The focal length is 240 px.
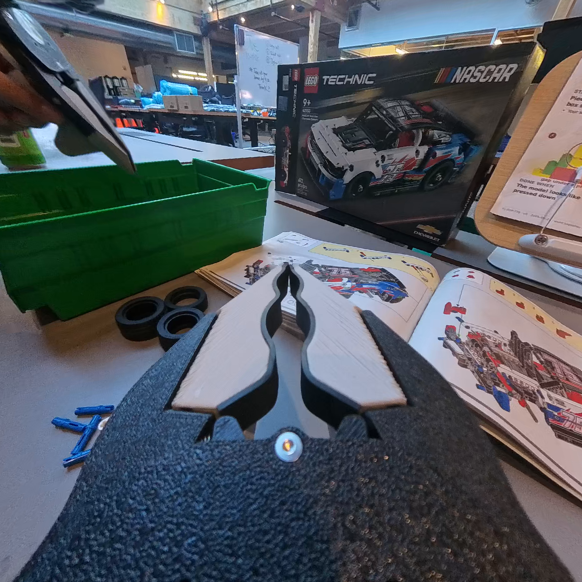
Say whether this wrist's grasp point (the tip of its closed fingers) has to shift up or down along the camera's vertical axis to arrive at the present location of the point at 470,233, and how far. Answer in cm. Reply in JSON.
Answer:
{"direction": "up", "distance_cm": 10.4}

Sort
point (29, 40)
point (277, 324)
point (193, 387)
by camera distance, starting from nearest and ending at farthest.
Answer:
point (193, 387)
point (277, 324)
point (29, 40)

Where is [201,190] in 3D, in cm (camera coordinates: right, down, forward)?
(-17.2, -19.4, 46.9)

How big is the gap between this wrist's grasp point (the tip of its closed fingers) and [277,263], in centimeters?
18.1

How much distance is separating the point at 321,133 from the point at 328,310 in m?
0.556

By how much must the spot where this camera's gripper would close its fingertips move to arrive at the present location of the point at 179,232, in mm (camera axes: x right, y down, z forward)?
(-132, -56, 136)

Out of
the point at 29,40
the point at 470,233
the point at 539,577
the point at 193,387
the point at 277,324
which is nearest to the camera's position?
the point at 539,577

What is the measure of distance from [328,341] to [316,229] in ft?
1.362

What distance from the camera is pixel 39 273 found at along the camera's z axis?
209 mm

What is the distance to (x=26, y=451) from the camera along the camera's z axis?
0.155 m

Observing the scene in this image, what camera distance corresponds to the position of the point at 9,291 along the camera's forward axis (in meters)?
0.202

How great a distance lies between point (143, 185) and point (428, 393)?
491mm

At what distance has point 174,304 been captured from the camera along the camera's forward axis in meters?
0.254

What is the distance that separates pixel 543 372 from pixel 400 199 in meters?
0.351

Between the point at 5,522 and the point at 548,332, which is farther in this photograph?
the point at 548,332

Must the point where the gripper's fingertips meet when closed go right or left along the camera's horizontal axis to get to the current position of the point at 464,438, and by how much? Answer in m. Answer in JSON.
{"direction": "right", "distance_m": 0.041}

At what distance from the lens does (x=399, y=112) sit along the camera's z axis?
1.346ft

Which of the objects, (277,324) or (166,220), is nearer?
(277,324)

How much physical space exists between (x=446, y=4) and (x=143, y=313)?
8119 millimetres

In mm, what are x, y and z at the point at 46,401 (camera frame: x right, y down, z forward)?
(-181, 82, 181)

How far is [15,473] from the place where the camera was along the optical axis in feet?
0.478

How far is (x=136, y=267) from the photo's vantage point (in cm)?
27.0

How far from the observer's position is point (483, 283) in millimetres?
268

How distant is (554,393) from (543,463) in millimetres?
73

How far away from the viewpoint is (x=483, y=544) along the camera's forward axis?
1.56 inches

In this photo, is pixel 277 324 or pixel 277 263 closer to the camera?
pixel 277 324

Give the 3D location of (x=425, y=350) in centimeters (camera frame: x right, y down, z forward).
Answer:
(10.8, 4.8, 19.6)
